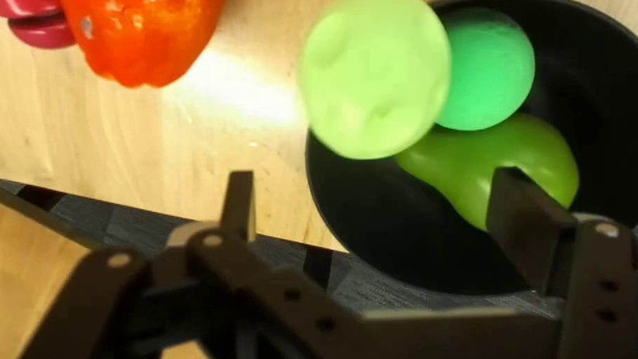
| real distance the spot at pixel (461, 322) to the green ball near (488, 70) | 166 mm. |
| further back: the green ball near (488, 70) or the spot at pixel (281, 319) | The green ball near (488, 70). |
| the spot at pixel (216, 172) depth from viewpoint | 358 mm. |
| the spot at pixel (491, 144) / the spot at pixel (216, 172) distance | 187 mm. |
